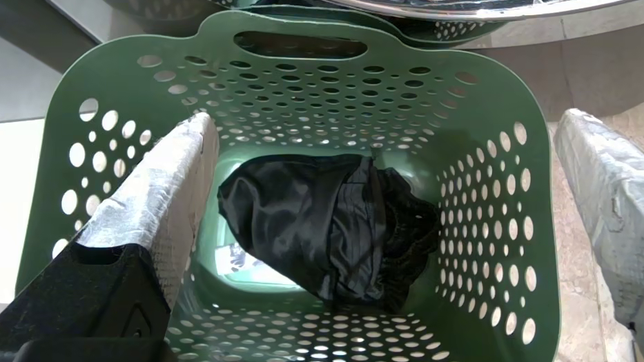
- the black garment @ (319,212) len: 26.0cm.
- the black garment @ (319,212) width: 17.5cm.
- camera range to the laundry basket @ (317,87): 43.3cm.
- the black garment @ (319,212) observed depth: 51.7cm.
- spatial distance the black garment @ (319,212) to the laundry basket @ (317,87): 15.6cm.
